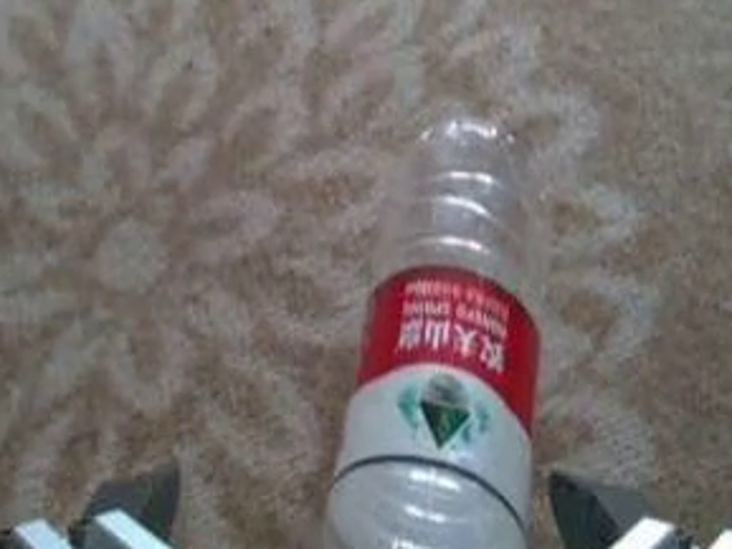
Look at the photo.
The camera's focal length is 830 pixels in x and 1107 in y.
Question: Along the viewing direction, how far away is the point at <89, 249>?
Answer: Looks like 34.8 centimeters.

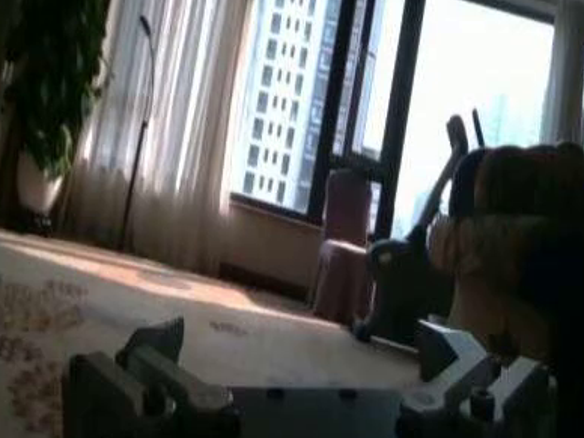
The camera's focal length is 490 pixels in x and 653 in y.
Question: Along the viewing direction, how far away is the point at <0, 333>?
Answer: Looks like 159.2 centimeters.

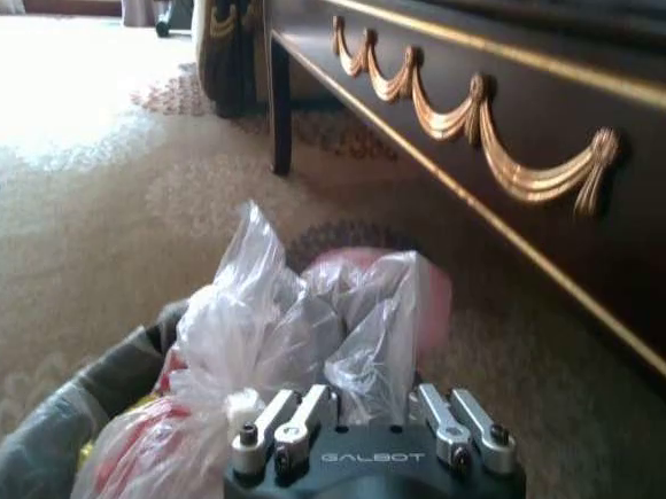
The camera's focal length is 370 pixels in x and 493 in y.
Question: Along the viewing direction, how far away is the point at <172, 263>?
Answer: Looks like 81.1 centimeters.

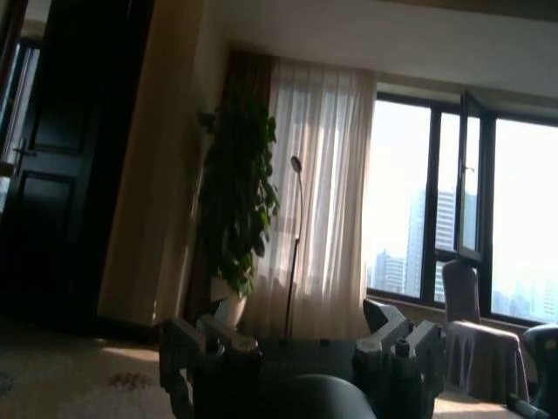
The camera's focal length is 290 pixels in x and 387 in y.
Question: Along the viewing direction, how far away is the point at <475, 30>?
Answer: Looks like 237.4 centimeters.

